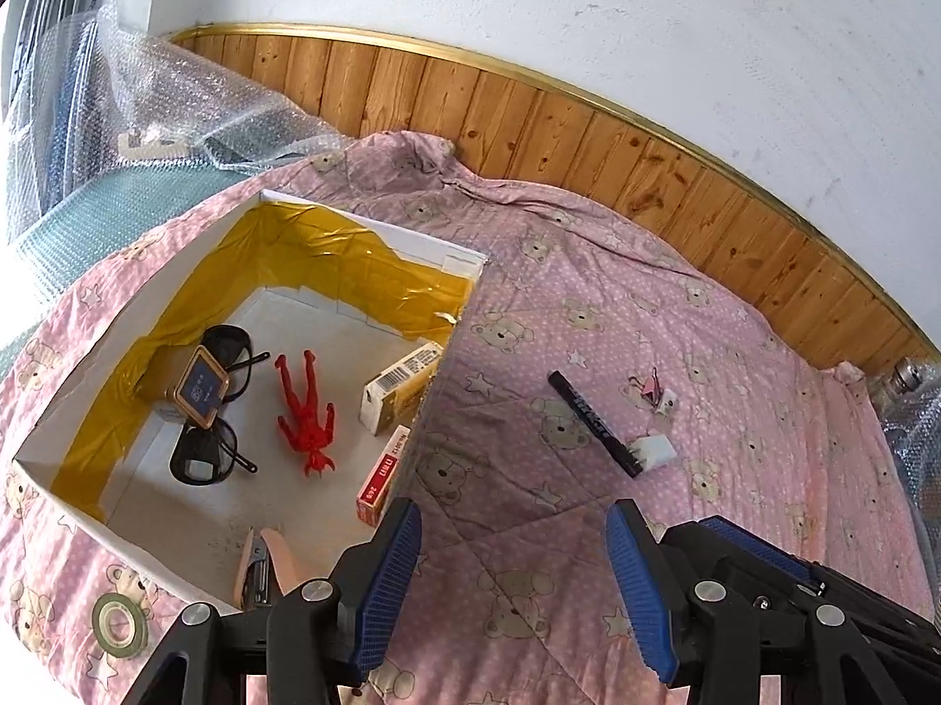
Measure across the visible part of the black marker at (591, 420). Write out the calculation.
Physical size ≈ 13.7 cm
Edge pixels: (549, 373), (639, 474)
Size in the image = √((639 − 549)² + (474 − 373)²) = 135 px
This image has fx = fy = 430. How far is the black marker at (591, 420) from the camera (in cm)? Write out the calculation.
Depth = focal length × physical size ÷ size in the image = 430 × 13.7 ÷ 135 = 43.6 cm
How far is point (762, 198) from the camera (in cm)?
55.3
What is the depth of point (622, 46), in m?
0.45
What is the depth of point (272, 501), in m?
0.28
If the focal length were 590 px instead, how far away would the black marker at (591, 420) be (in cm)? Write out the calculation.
Depth = focal length × physical size ÷ size in the image = 590 × 13.7 ÷ 135 = 59.9 cm
